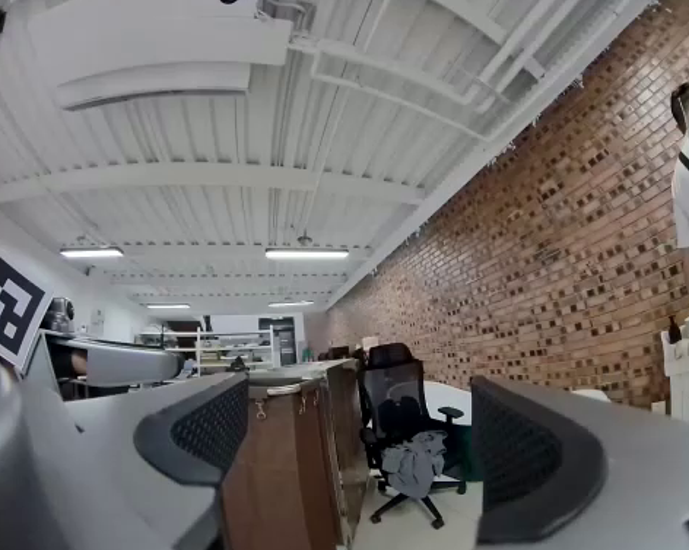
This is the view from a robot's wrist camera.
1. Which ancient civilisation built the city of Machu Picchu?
The Inca civilisation
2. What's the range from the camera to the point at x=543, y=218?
~3.9 ft.
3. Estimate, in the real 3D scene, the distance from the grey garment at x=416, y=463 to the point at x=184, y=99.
~9.3 ft.
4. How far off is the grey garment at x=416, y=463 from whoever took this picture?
~3.2 ft.
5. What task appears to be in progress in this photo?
Possibly picking up crumpled cloth
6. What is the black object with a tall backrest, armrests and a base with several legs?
It is an office chair.
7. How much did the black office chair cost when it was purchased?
The purchase price of the chair cannot be determined from the photo.
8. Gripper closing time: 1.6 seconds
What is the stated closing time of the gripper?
The stated closing time of the gripper is 1.6 seconds.
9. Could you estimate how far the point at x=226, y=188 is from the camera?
~7.3 ft.
